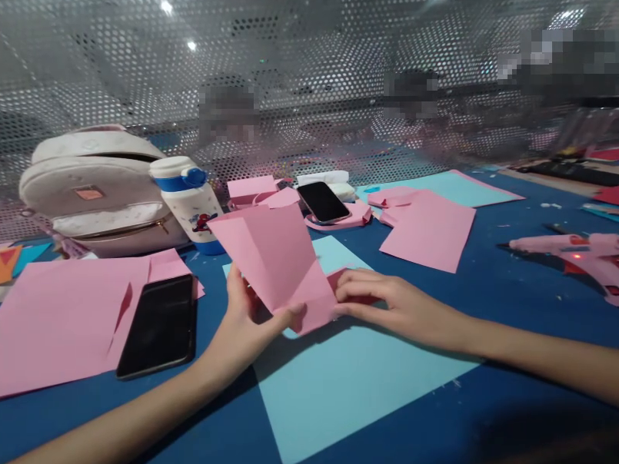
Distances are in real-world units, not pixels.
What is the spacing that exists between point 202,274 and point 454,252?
41.4cm

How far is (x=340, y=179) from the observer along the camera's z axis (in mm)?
568

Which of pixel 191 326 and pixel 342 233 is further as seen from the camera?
pixel 342 233

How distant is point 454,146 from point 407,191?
0.470m

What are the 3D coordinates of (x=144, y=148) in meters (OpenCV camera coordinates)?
(-0.265, -0.178, 0.360)

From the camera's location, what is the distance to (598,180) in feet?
2.103

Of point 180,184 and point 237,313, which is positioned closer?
point 237,313

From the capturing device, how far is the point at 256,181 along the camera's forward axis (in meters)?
0.531

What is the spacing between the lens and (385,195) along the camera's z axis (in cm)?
50.1

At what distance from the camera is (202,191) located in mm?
352

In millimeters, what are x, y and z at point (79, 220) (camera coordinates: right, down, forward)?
(-357, -24, 346)

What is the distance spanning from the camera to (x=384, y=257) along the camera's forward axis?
1.280 ft

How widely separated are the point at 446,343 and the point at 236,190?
48.2cm

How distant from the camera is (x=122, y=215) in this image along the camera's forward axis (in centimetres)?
36.3

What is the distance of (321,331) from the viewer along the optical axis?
287 millimetres

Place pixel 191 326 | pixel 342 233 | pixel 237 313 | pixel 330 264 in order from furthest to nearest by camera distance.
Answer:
pixel 342 233
pixel 330 264
pixel 191 326
pixel 237 313

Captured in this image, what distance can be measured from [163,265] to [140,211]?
124mm

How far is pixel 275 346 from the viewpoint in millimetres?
272

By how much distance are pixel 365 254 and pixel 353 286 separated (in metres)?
0.161

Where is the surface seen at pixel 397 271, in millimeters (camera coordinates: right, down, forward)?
(126, 76, 359)

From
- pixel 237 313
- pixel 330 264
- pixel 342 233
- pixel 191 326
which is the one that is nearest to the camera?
pixel 237 313

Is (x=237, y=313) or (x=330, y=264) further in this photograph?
(x=330, y=264)

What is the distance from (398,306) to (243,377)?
18.2cm
